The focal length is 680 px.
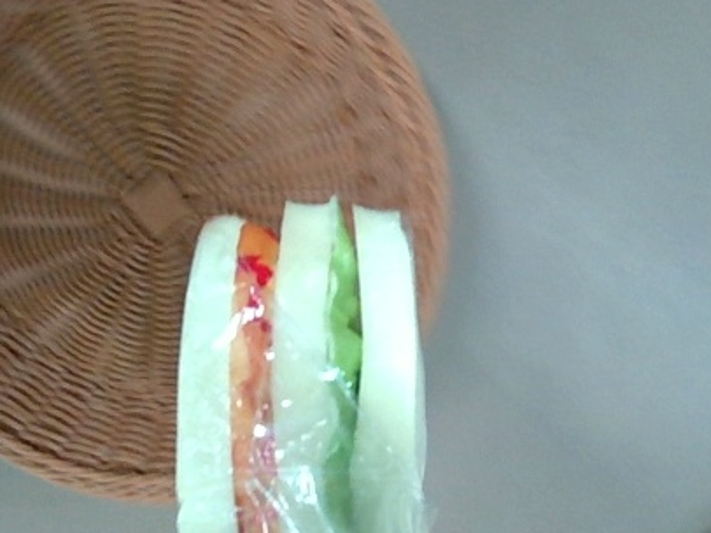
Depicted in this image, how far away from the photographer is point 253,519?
0.125 meters

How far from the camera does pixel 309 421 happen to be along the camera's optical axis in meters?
0.133

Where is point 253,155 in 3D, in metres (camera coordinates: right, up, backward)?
(-0.051, 0.056, -0.356)

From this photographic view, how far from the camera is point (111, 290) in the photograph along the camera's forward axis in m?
0.376

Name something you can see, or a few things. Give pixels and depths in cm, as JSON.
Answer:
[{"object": "wicker", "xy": [56, 200], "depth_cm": 36.9}, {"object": "sandwich", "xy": [307, 461], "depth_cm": 12.9}]

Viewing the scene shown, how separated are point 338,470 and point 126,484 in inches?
10.06

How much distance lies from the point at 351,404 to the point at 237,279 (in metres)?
0.038

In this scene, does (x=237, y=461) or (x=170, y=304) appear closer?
(x=237, y=461)

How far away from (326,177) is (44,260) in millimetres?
158

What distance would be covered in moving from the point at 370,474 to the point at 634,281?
27.9cm

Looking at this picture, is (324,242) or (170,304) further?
(170,304)

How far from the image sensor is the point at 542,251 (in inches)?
14.29

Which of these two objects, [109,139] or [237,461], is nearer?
[237,461]

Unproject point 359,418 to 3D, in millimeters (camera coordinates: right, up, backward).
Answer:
(1, -30, -134)

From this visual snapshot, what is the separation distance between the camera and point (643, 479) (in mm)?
381

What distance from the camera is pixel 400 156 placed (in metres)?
0.318

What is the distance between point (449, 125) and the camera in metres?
0.356

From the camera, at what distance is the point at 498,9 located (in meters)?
0.344
